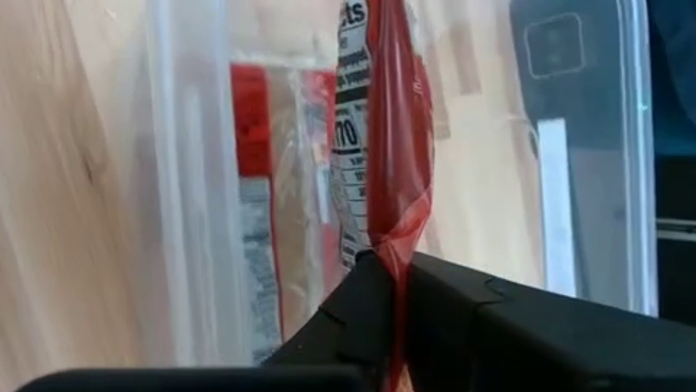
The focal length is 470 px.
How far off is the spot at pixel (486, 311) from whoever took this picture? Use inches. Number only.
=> 2.5
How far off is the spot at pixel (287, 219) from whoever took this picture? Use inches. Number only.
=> 9.3
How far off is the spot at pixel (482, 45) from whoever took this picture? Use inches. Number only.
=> 14.2
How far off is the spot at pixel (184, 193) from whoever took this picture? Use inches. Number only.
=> 8.2
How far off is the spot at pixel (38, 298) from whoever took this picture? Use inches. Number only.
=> 7.3
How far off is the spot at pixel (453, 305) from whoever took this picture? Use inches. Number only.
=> 2.9
